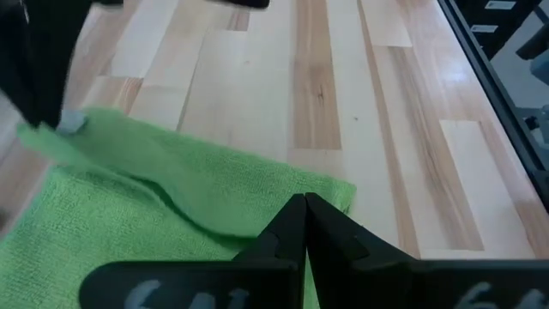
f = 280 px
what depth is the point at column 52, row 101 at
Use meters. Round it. Roughly 0.13m.
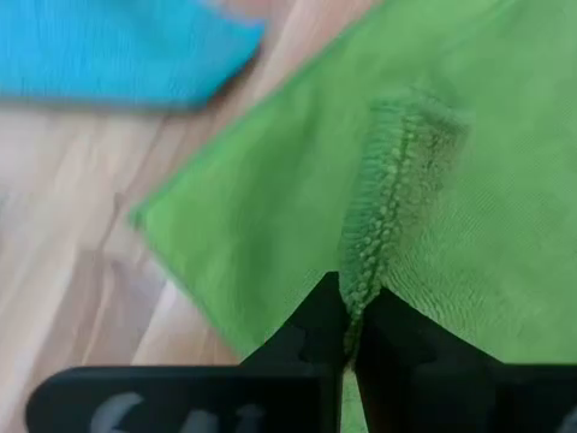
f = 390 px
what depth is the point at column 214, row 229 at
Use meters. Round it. Roughly 0.17m.
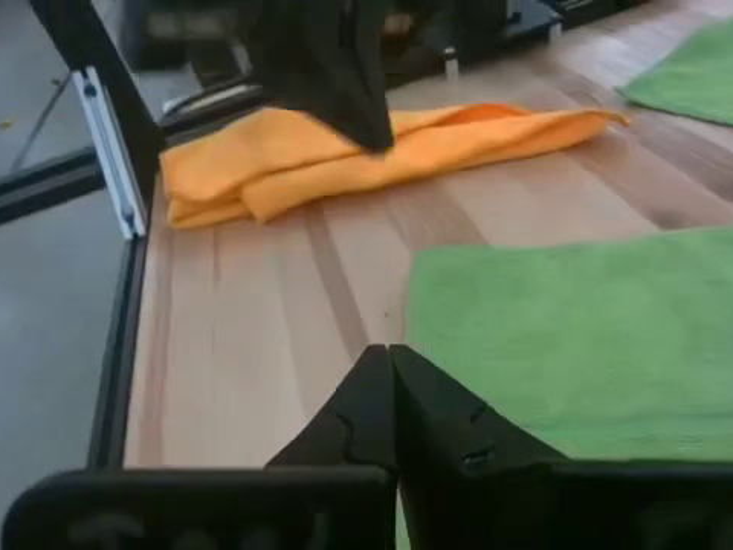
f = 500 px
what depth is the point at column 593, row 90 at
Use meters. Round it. Roughly 0.42m.
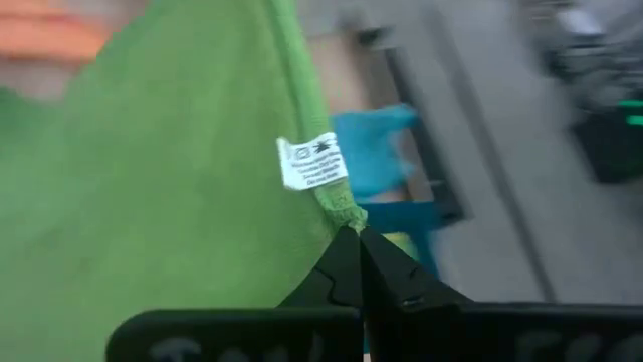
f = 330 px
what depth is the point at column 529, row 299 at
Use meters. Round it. Roughly 1.73m.
